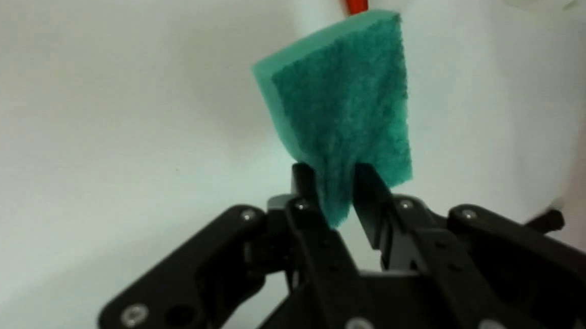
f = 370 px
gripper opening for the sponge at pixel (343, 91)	57 millimeters
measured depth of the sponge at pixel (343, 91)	149 millimeters
